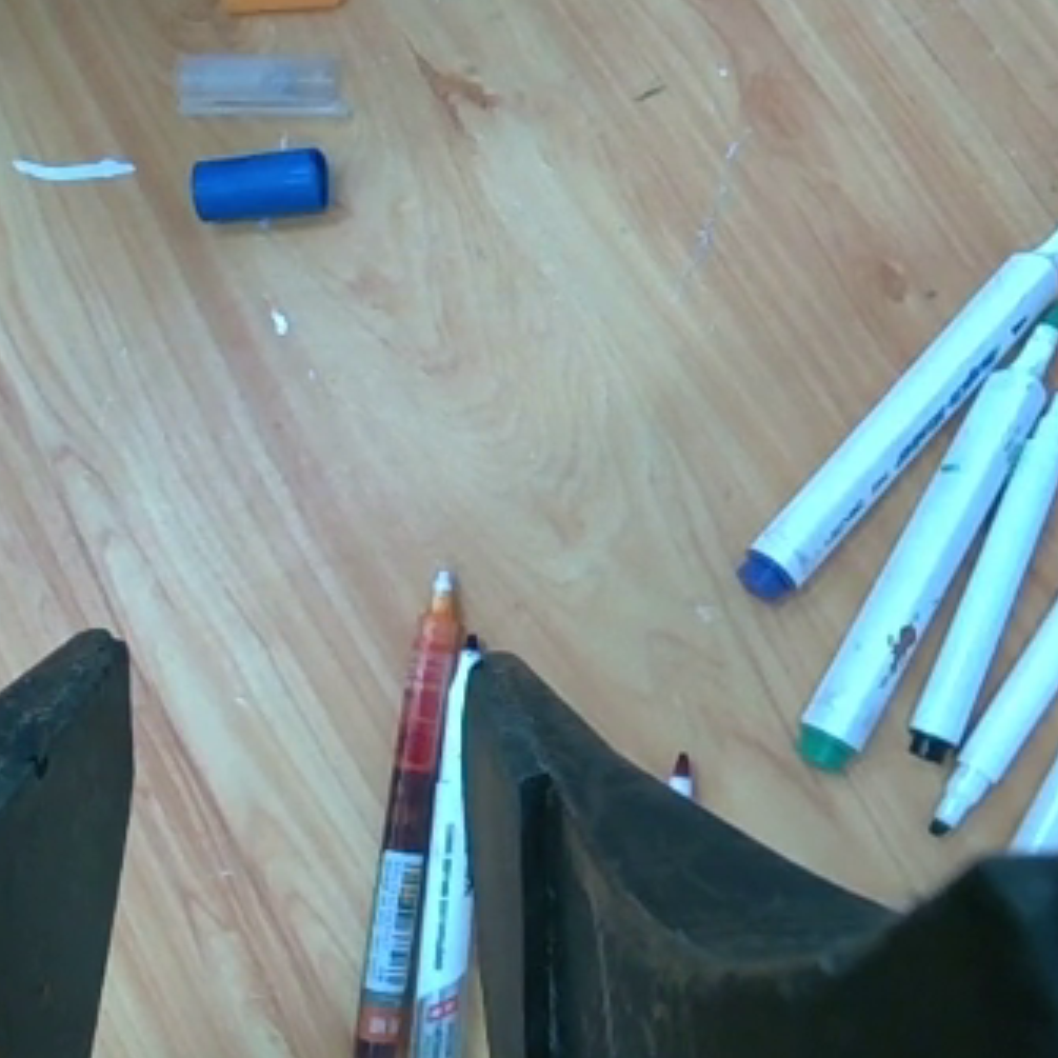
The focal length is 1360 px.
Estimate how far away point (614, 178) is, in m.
0.318
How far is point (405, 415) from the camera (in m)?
0.319
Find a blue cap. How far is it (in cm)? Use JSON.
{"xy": [263, 187], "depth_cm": 32.3}
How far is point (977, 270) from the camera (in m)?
0.297
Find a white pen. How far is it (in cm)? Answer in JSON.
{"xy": [958, 361], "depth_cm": 28.6}
